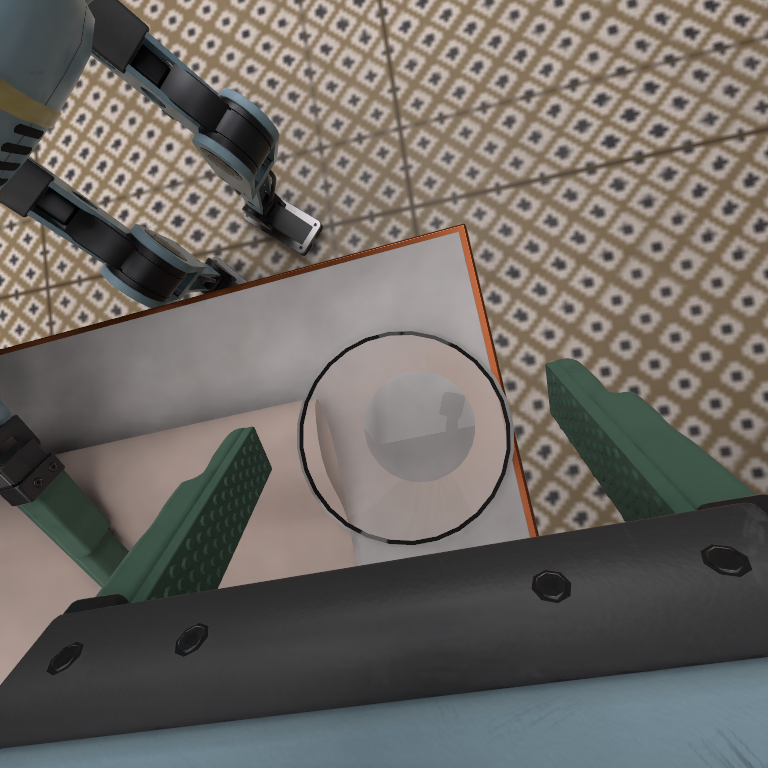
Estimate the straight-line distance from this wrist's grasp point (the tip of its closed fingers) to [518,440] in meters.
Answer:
0.858

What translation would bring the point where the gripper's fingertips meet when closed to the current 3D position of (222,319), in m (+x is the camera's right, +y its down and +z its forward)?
(-0.106, -0.053, 0.109)

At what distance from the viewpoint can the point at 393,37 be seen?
1.047 metres

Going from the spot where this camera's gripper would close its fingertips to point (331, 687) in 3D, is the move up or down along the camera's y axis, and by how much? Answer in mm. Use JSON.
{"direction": "down", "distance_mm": 23}

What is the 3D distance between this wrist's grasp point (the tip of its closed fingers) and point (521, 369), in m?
0.861

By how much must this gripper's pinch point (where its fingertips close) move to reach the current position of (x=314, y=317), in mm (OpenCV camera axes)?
(-47, -53, 100)

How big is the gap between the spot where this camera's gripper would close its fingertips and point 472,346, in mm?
101

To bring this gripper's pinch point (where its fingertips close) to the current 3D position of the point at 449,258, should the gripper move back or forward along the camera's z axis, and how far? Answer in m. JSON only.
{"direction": "forward", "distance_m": 0.089}

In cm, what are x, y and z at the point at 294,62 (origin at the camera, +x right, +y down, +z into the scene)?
(-23.1, -83.0, 108.6)

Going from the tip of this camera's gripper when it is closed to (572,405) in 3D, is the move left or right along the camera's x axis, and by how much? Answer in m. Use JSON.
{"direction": "right", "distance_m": 0.048}

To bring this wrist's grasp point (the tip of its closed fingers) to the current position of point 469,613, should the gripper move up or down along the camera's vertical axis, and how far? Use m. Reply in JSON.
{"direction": "down", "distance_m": 0.016}

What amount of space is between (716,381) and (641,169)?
19.41 inches

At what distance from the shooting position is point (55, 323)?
1.157 m

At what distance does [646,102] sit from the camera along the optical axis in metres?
0.944

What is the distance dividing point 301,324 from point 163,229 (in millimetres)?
1087

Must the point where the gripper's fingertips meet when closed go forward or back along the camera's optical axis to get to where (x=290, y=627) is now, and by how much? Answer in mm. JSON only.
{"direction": "back", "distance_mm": 94}

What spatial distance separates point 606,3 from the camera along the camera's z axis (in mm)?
970

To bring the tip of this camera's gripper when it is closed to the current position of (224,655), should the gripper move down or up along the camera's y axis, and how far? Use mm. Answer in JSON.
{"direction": "down", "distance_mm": 24}

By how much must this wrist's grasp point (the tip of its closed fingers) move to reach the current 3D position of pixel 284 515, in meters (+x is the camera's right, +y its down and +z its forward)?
(-0.062, 0.062, 0.087)

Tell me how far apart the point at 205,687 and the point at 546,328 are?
39.11 inches
